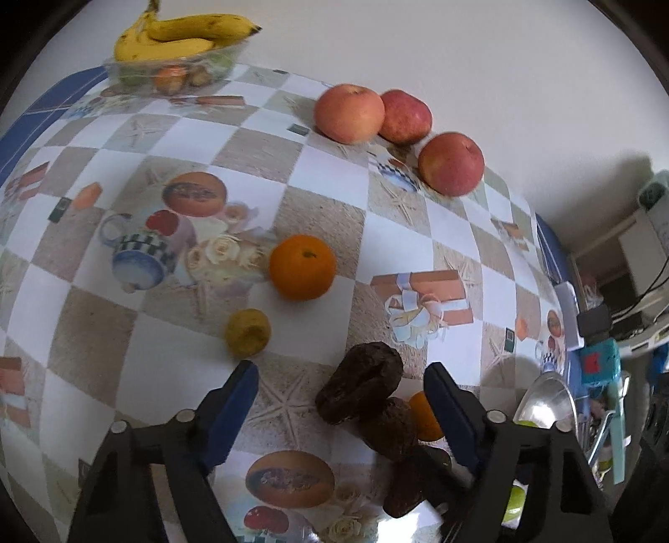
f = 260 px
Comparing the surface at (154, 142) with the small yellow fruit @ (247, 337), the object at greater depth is the surface at (154, 142).
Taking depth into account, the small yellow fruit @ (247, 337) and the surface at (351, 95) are 9.0 inches apart.
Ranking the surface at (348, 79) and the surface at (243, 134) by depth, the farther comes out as the surface at (348, 79).
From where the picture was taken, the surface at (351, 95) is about 7.5 inches away.
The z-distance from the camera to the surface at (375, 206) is 8.2 inches.
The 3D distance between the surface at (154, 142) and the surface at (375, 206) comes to 8.4 inches.
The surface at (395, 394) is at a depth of 6.4 inches.
